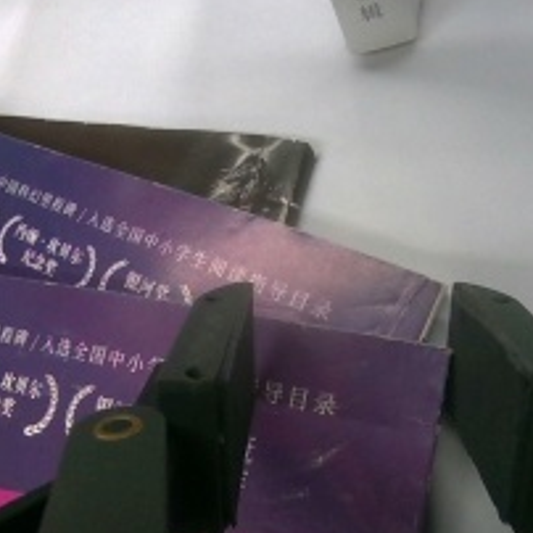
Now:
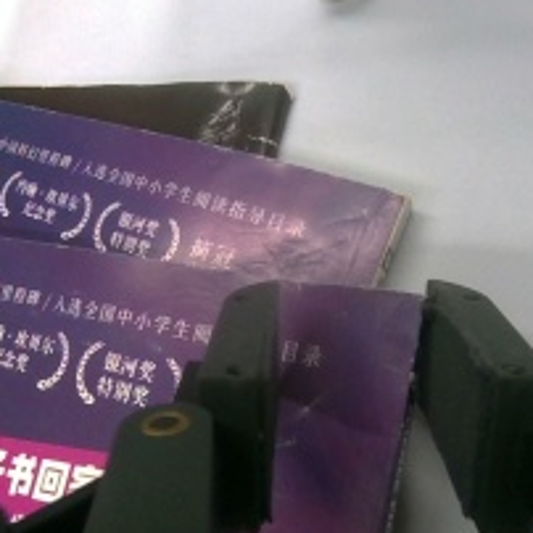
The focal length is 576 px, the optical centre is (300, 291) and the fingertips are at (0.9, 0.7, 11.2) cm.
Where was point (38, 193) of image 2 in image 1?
[39, 241]
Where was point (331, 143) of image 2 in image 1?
[358, 214]
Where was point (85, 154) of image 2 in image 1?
[91, 203]
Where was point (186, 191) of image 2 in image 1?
[200, 255]
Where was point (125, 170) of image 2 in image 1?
[134, 225]
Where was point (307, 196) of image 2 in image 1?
[333, 274]
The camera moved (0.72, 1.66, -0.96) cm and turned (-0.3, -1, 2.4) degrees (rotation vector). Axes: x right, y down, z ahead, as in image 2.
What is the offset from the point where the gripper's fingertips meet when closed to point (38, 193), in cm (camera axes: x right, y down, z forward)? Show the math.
Match in image 1: (39, 241)
Lens distortion: small
Without the rotation = (39, 241) rotated by (0.3, 1, -2.4) degrees = (49, 249)
Parallax in y = 249 − 193 = 56 px
Pixels from centre = 249 − 291 = -42 px
Depth = (focal length × move down − pixels from centre × move ahead) / parallax = (576 × 1.66 − (-42) × (-0.96)) / 56 = (956.16 − 40.32) / 56 = 915.84 / 56 = 16.4 cm
Right of the camera = (x − centre x) × depth / focal length = (38 − 300) × 16.4 / 576 = -7.5 cm
Down from the camera = (y − centre y) × depth / focal length = (193 − 291) × 16.4 / 576 = -2.8 cm
Offset = (right, down, depth) − fingertips = (-7.5, -2.8, 16.4) − (0.9, 0.7, 11.2) = (-8.4, -3.5, 5.2) cm
Is that point where the fingertips would close? no
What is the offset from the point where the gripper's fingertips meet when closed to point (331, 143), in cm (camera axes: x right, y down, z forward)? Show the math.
Match in image 1: (358, 214)
Lens distortion: small
Without the rotation = (358, 214) rotated by (0.3, 1, -2.4) degrees = (365, 208)
Parallax in y = 208 − 143 = 65 px
Pixels from centre = 208 − 291 = -83 px
Depth = (focal length × move down − pixels from centre × move ahead) / parallax = (576 × 1.66 − (-83) × (-0.96)) / 65 = (956.16 − 79.68) / 65 = 876.48 / 65 = 13.5 cm
Right of the camera = (x − centre x) × depth / focal length = (331 − 300) × 13.5 / 576 = 0.7 cm
Down from the camera = (y − centre y) × depth / focal length = (143 − 291) × 13.5 / 576 = -3.5 cm
Offset = (right, down, depth) − fingertips = (0.7, -3.5, 13.5) − (0.9, 0.7, 11.2) = (-0.2, -4.2, 2.3) cm
Is that point where the fingertips would close? no
